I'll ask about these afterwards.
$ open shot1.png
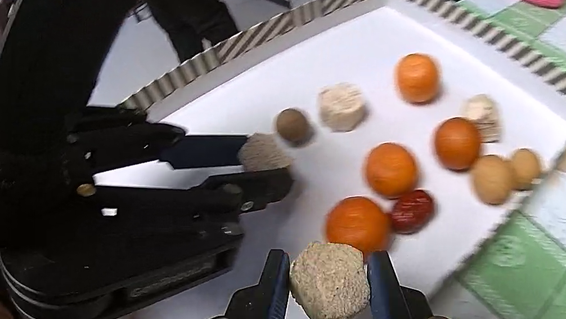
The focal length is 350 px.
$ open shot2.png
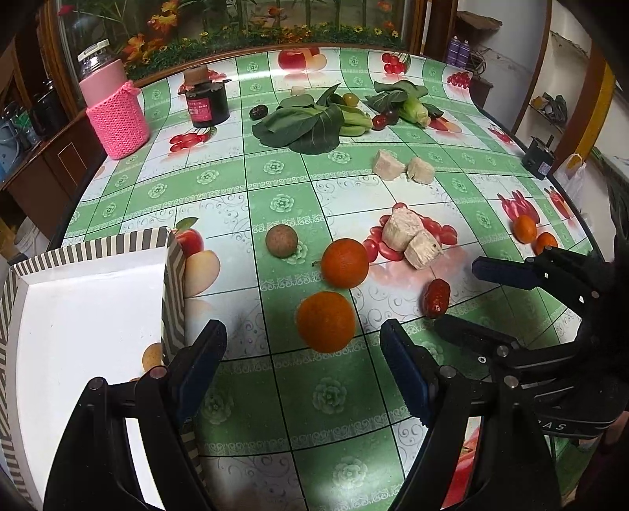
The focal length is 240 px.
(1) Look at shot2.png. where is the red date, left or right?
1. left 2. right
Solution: 2. right
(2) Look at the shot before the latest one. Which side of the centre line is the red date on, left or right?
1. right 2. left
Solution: 1. right
